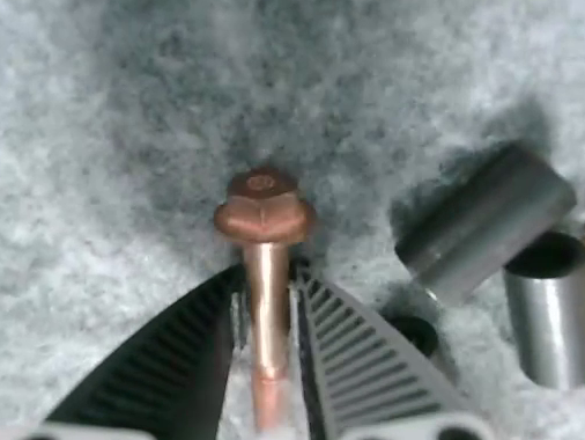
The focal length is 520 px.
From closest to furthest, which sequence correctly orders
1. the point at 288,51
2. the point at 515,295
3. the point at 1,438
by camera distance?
the point at 1,438, the point at 288,51, the point at 515,295

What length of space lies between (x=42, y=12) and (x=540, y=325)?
0.388 ft

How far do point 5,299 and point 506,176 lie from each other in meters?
0.108

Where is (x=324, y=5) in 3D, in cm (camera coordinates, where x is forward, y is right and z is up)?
(9.6, 0.6, 4.0)

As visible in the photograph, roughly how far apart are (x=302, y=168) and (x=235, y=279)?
0.093 ft

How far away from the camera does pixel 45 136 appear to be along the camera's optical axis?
99 millimetres

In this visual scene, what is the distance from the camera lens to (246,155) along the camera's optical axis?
0.346ft

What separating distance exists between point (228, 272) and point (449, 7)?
6.9 centimetres

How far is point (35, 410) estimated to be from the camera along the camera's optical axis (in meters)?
0.125

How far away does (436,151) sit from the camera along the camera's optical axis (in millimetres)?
110

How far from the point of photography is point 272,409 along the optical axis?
0.128 meters

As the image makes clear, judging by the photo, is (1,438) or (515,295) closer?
(1,438)

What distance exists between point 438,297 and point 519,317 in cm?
2.6

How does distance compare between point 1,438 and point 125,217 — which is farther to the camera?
point 125,217

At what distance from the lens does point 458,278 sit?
10.7 centimetres

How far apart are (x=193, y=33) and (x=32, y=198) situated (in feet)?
0.152

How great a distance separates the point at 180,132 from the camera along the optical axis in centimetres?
10.2

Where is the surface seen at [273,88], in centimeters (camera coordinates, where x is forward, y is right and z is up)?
(10.1, -0.4, 2.6)

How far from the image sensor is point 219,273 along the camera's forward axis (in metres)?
0.114

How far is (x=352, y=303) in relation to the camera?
106 millimetres

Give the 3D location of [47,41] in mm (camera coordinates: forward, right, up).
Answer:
(92, -44, 32)

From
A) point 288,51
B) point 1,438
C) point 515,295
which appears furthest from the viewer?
point 515,295

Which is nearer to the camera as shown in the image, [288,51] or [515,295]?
[288,51]
